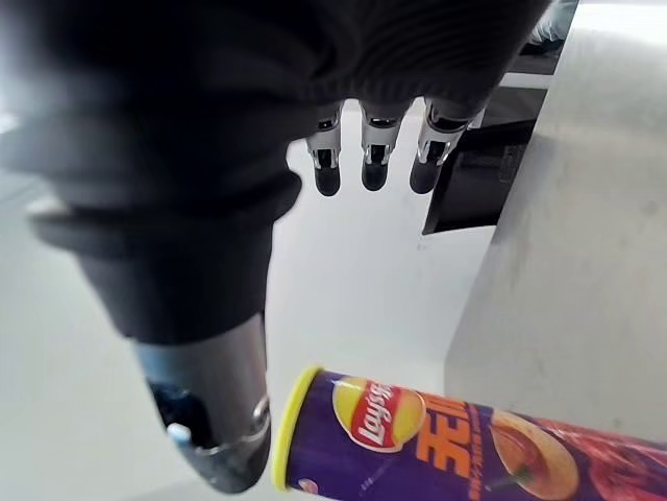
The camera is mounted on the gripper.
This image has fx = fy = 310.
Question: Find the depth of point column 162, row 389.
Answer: 7.3 cm

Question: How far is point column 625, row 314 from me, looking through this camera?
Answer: 25.0 cm

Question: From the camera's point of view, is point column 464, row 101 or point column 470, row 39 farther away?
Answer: point column 464, row 101

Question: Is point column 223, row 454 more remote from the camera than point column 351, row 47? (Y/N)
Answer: Y

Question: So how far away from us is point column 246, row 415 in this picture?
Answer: 8.0 cm

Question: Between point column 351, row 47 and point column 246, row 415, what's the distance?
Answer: 8.4 cm

